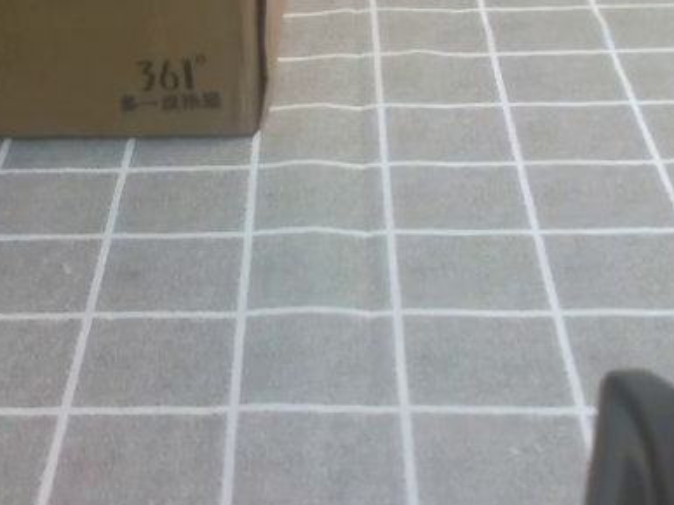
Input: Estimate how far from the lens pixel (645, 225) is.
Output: approx. 35.5 cm
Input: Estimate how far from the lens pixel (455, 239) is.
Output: approx. 34.9 cm
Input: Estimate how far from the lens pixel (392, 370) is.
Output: approx. 30.3 cm
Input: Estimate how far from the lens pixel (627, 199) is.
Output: approx. 36.5 cm
